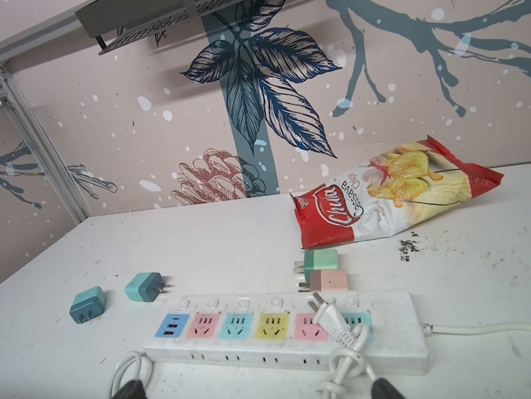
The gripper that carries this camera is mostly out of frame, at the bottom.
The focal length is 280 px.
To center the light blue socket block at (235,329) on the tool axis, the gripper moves 21 mm to the left and 140 mm down.
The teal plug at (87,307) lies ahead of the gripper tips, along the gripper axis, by 274 mm.
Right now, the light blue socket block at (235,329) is 220 mm from the gripper tips.
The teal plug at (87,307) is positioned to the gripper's left.
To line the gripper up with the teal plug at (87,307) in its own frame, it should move 258 mm to the left and 199 mm down.
